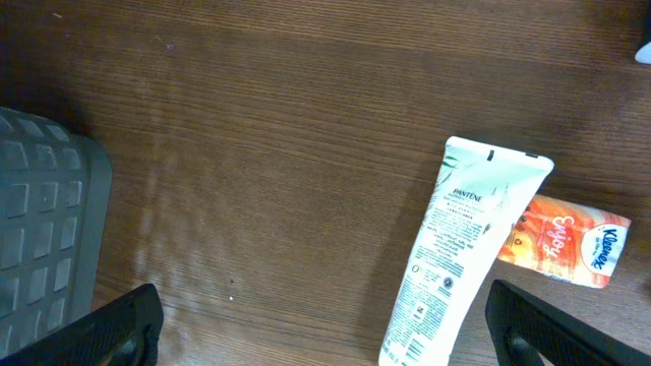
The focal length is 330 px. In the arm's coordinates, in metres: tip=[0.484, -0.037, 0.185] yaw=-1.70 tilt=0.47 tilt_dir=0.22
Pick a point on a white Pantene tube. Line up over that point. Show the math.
White Pantene tube: pixel (491, 176)
Spot straight below the gripper: (363, 218)
Offset right in the image ≈ 0.092 m
Offset up in the image ≈ 0.037 m
Image right, in the arm's axes = (cos(yaw), sin(yaw)) = (cos(-1.70), sin(-1.70)) = (-0.129, -0.992)
Image up, in the arm's axes = (-sin(yaw), cos(yaw)) = (0.992, -0.129)
Move = offset right · image right + offset up · image up = 0.092 · (-0.129, -0.992) + 0.037 · (0.992, -0.129) = (0.025, -0.096) m
Goal = tip + move = (0.484, -0.037) + (0.025, -0.096) = (0.509, -0.133) m
Length of the move = √(0.025² + (-0.096)²) = 0.099 m
Already lined up (within 0.02 m)? 0.099 ≥ 0.02, so no
